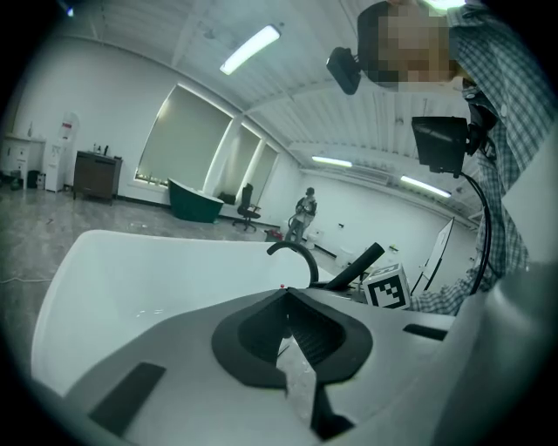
The camera's distance to the surface at (357, 145) comes out to 2.2 m.
The distance from the camera to the surface at (184, 129) is 1.9 m.
The surface at (336, 192) appears at a camera distance of 3.8 m.
